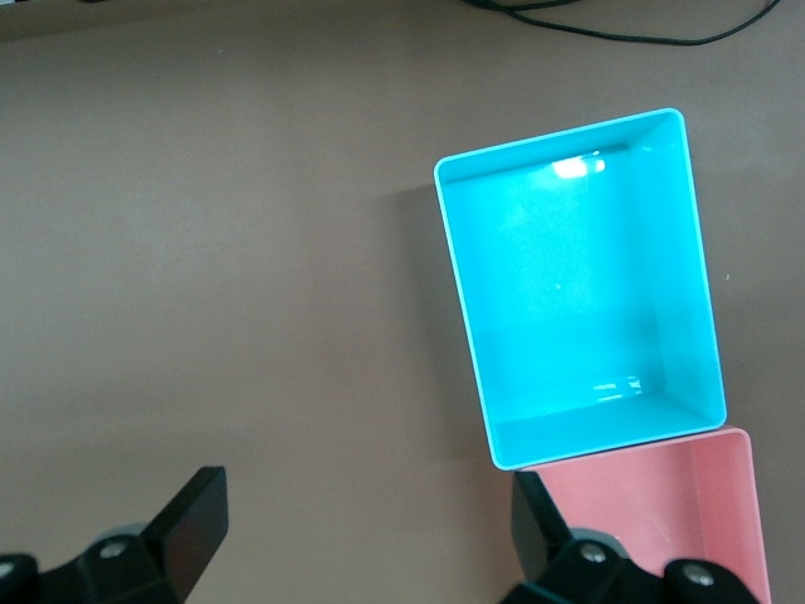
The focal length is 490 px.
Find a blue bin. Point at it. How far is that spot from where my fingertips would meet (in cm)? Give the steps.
Where the fingertips would meet: pixel (373, 481), depth ≈ 16.4 cm
Blue bin: pixel (574, 235), depth ≈ 57.0 cm
Forward = object depth − fingertip depth = 57.0 − 16.4 = 40.6 cm
Right of the fingertips ≈ 20.9 cm
Down from the fingertips ≈ -14.0 cm
Distance = √(forward² + right² + down²) = √(40.6² + 20.9² + (-14.0)²) = 47.8 cm
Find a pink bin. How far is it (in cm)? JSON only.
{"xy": [677, 497], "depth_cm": 59.2}
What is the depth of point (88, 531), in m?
0.623
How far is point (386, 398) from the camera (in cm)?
59.6
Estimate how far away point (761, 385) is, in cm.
58.2
